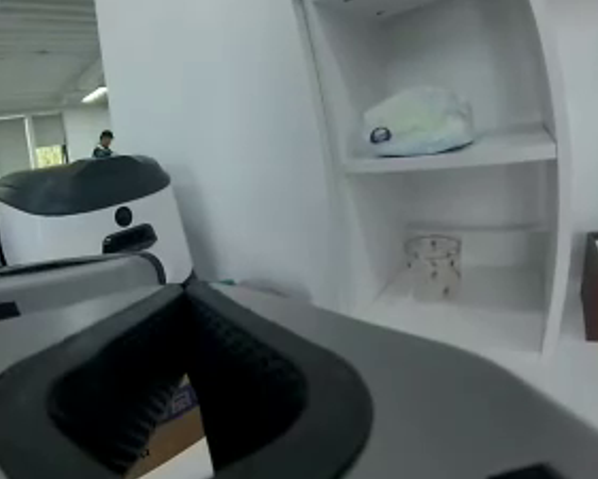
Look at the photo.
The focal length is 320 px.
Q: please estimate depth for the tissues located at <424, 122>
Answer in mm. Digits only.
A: 389
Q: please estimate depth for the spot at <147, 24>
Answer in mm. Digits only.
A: 931
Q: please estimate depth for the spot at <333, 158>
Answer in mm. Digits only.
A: 458
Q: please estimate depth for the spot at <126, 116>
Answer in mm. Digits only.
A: 1233
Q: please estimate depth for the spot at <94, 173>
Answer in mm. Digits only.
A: 698
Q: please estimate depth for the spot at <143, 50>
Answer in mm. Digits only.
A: 1001
